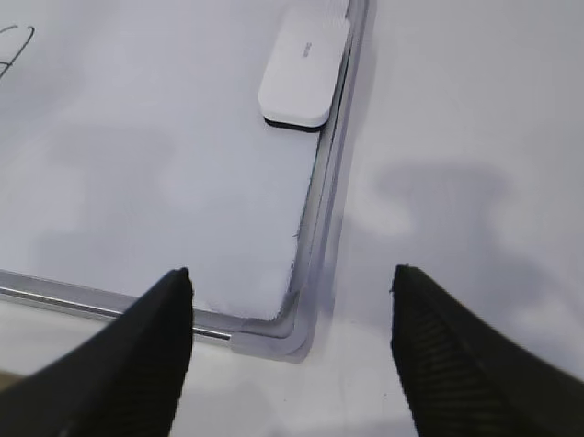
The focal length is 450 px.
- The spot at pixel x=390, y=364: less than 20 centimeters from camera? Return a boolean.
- False
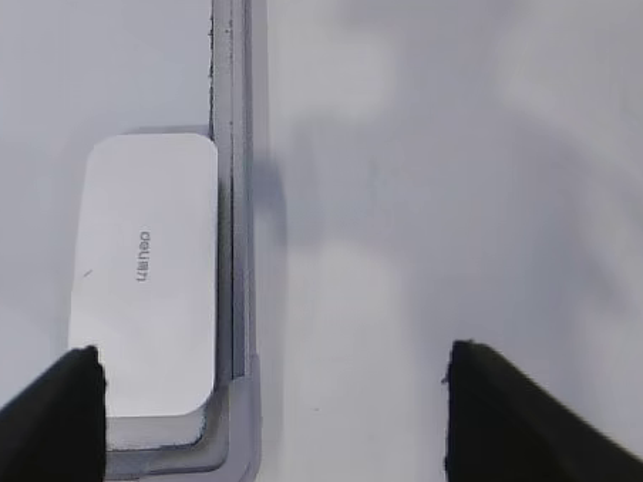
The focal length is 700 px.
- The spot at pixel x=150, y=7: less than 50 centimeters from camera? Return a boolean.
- True
